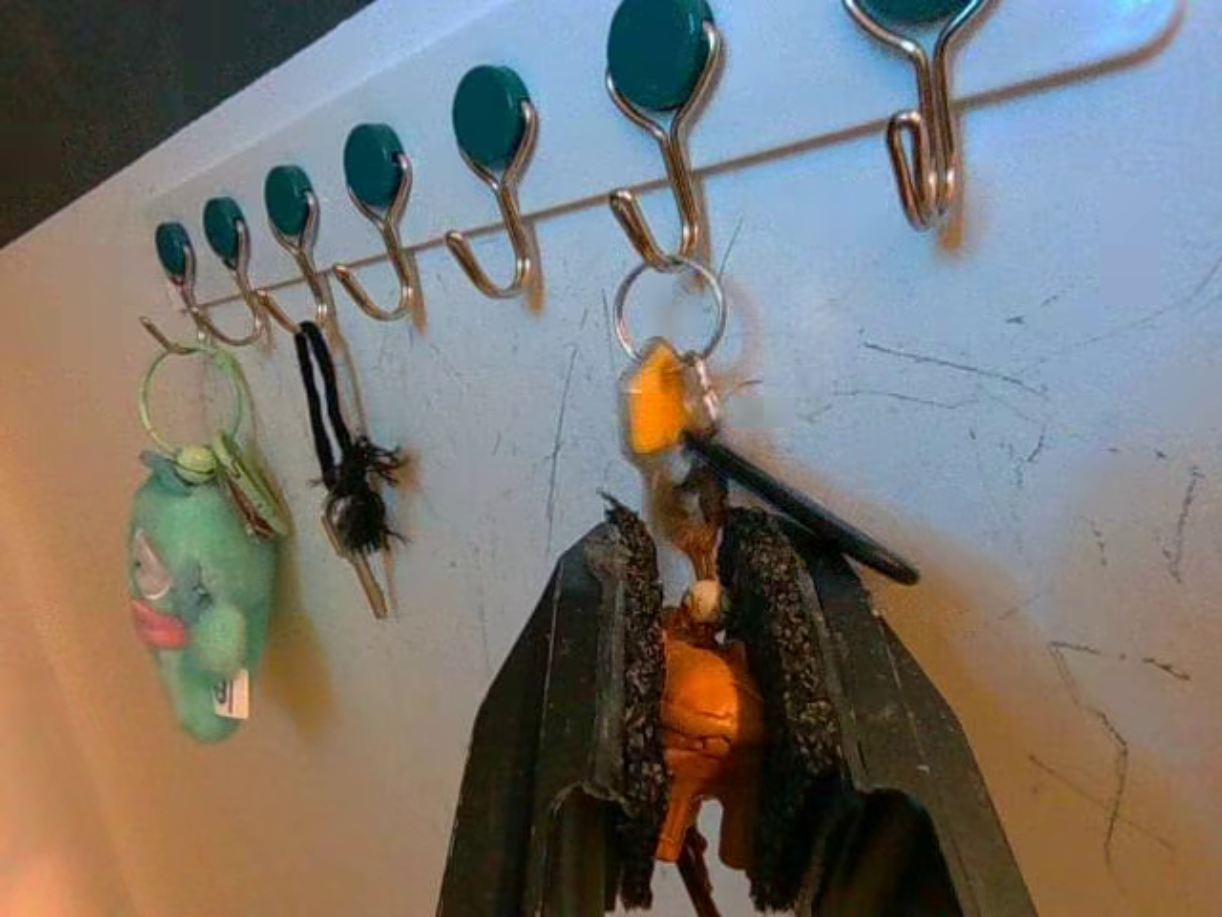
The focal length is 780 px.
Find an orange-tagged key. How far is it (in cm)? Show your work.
Pixel: (655, 390)
Opposite edges: (651, 341), (657, 451)
Size in pixels = √((657 − 651)² + (451 − 341)²) = 110 px
True size ≈ 1.8 cm
Distance = focal length × true size ÷ size in pixels = 780 × 1.8 ÷ 110 = 12.8 cm
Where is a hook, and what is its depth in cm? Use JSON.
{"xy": [927, 182], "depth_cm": 10.0}
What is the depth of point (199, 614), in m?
0.25
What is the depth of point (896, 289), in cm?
10.9
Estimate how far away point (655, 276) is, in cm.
13.3
